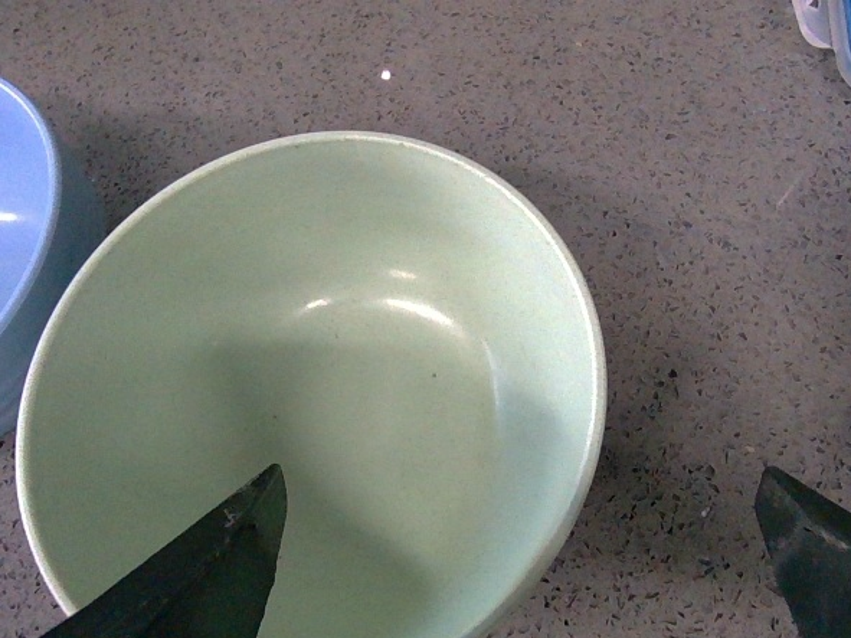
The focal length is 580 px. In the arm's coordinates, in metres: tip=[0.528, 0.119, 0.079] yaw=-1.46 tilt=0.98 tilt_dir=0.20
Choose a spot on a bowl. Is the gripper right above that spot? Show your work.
Bowl: pixel (343, 308)
Where the gripper would land: (517, 540)
Offset right in the image ≈ -0.055 m
Offset up in the image ≈ 0.070 m
Image right, in the arm's axes = (cos(yaw), sin(yaw)) = (cos(-1.46), sin(-1.46)) = (0.111, -0.994)
Image up, in the arm's axes = (-sin(yaw), cos(yaw)) = (0.994, 0.111)
Move = offset right * image right + offset up * image up = -0.055 * (0.111, -0.994) + 0.070 * (0.994, 0.111) = (0.063, 0.062) m
Goal = tip + move = (0.528, 0.119) + (0.063, 0.062) = (0.591, 0.181) m
Distance to move = sqrt(0.063^2 + 0.062^2) = 0.088 m
Lined up (within 0.02 m)? 0.088 >= 0.02, so no
